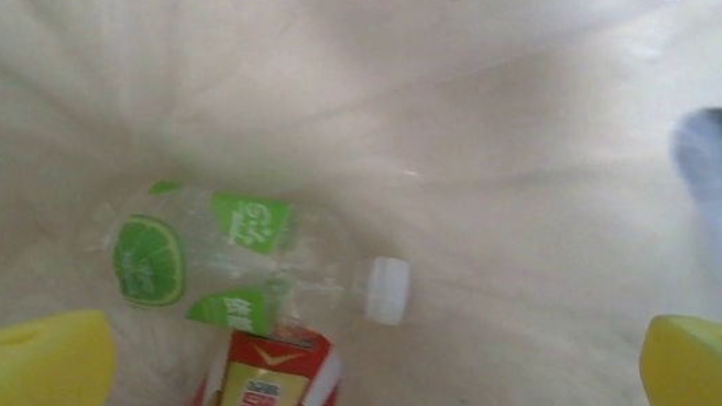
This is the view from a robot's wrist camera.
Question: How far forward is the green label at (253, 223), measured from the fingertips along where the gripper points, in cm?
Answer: 13.8 centimetres.

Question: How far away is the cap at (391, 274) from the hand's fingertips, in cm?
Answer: 16.1 centimetres.

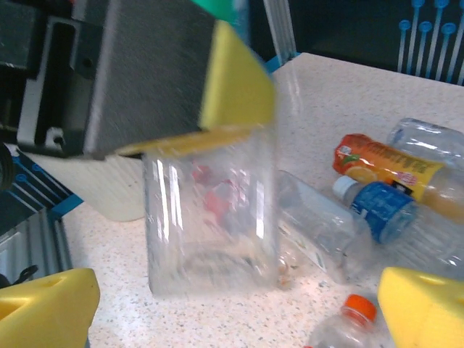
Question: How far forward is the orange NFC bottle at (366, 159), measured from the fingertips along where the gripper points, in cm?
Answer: 27.0 centimetres.

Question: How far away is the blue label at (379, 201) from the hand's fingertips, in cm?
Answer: 27.2 centimetres.

